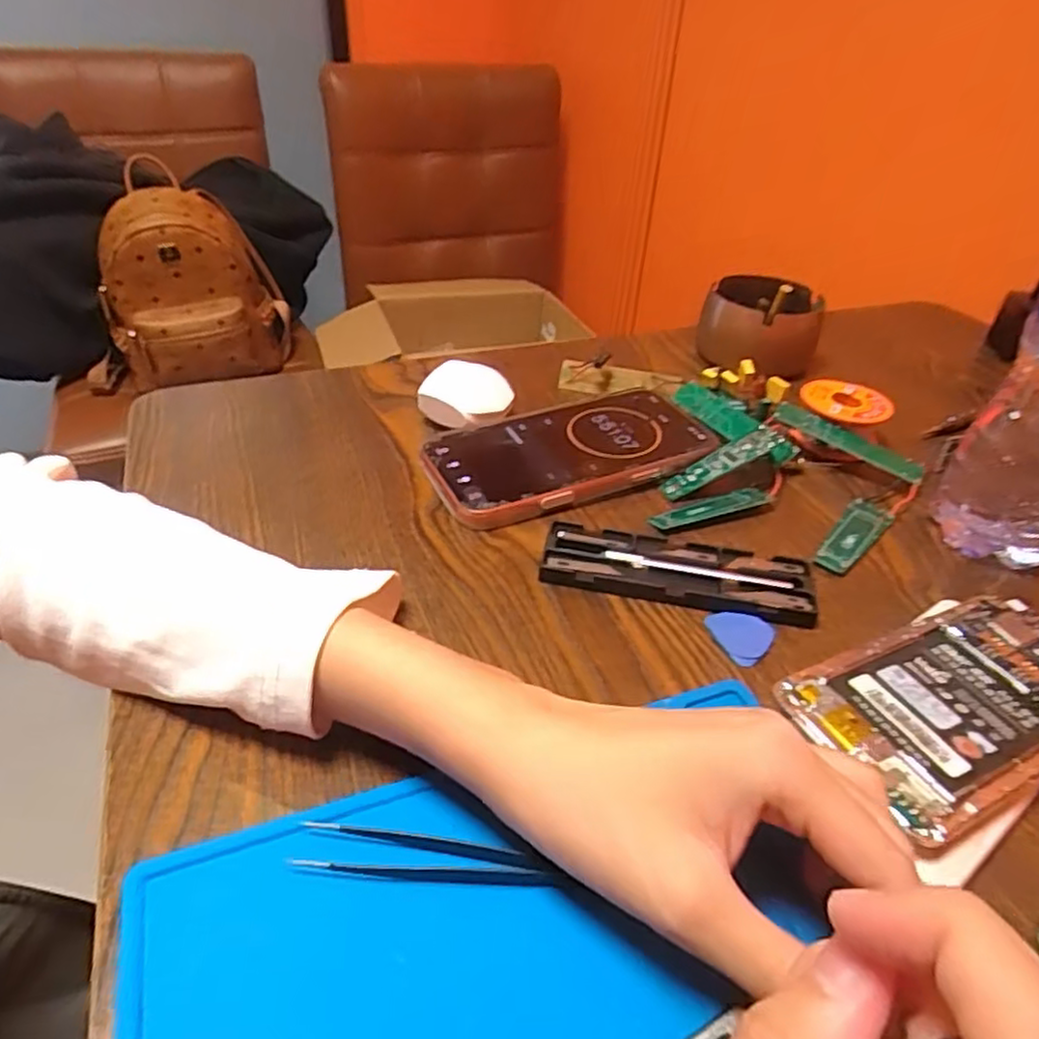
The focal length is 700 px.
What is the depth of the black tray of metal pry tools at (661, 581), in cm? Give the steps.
Edges: (543, 551), (814, 596)
Actual size parallel to the image plane ≈ 13.2 cm
Size in pixels = sqrt((814 - 543)^2 + (596 - 551)^2) = 275 px
Distance from the camera = focal length * actual size / size in pixels = 700 * 13.2 / 275 = 33.6 cm
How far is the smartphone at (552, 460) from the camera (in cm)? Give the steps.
Edges: (437, 491), (708, 428)
Actual size parallel to the image plane ≈ 16.2 cm
Size in pixels = sqrt((708 - 437)^2 + (491 - 428)^2) = 278 px
Distance from the camera = focal length * actual size / size in pixels = 700 * 16.2 / 278 = 40.8 cm
